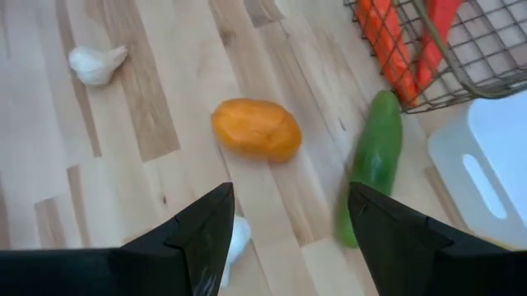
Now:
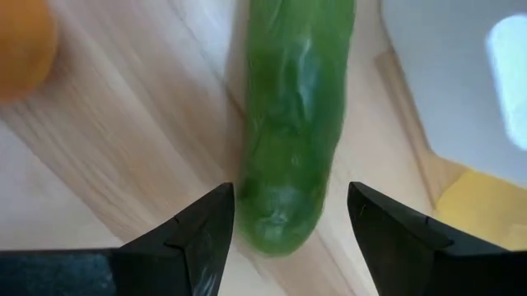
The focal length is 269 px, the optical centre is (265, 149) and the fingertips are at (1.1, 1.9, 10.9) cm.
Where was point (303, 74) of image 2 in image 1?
[373, 163]
